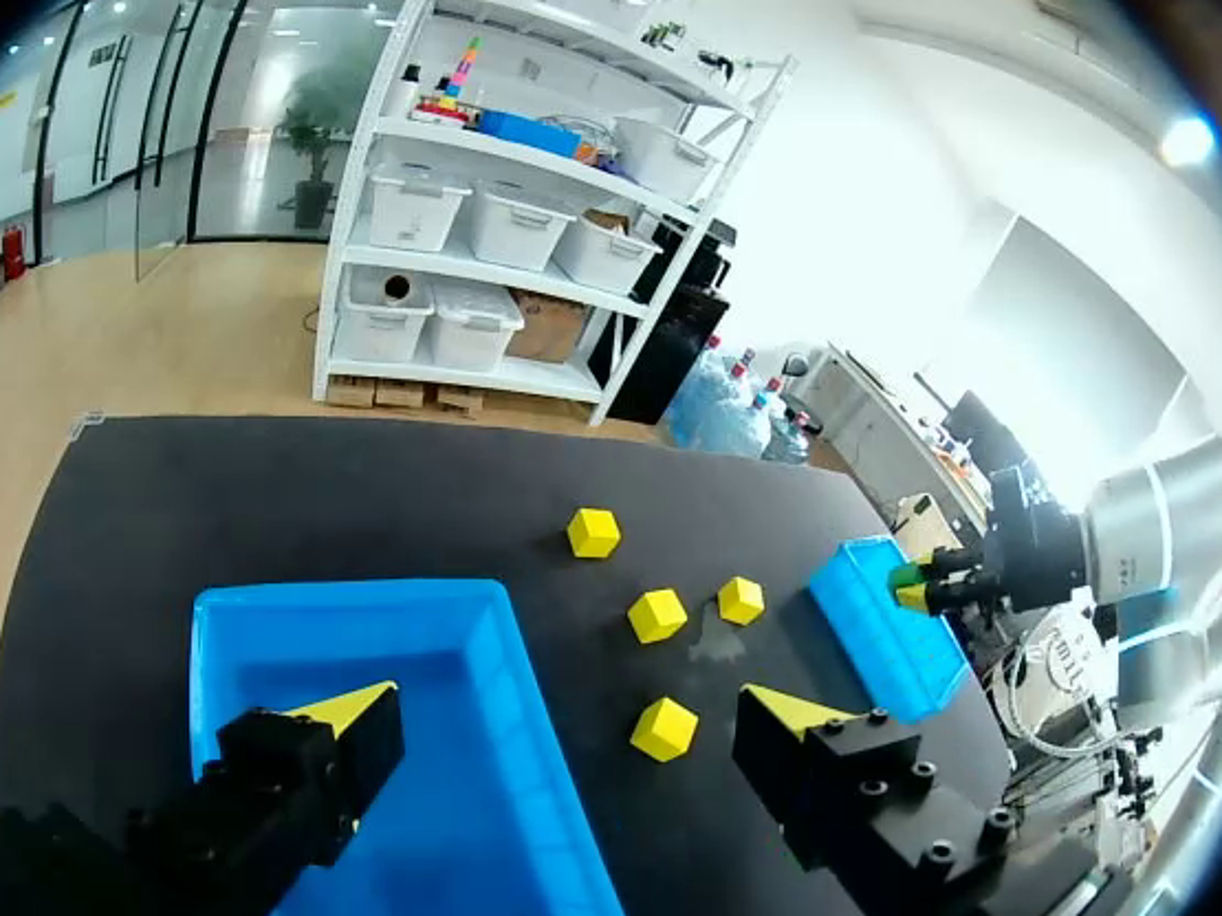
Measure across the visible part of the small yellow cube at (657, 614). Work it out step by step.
Real span ≈ 4.1 cm
Opposite edges: (633, 627), (680, 603)
Apparent span = √((680 − 633)² + (627 − 603)²) = 53 px
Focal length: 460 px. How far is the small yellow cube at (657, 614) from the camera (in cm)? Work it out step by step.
Depth = focal length × real span ÷ apparent span = 460 × 4.1 ÷ 53 = 35.6 cm
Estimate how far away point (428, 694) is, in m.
0.261
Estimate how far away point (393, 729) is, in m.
0.109
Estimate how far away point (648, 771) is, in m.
0.281
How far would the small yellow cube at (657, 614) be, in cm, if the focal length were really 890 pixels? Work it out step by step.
Depth = focal length × real span ÷ apparent span = 890 × 4.1 ÷ 53 = 68.8 cm
